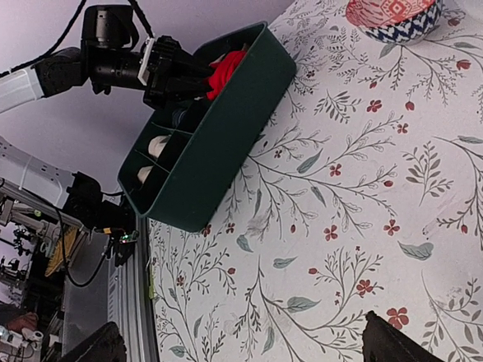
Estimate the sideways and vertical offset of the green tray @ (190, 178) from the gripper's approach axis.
Left: 2.3 in, then down: 1.4 in
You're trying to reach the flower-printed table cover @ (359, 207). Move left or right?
Right
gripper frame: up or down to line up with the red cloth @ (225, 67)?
Up
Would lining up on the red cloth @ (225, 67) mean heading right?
No
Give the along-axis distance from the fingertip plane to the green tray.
9.6 in
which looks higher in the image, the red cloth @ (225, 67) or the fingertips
The red cloth @ (225, 67)
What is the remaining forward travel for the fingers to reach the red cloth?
13.0 in
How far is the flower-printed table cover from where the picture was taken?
8.7 in
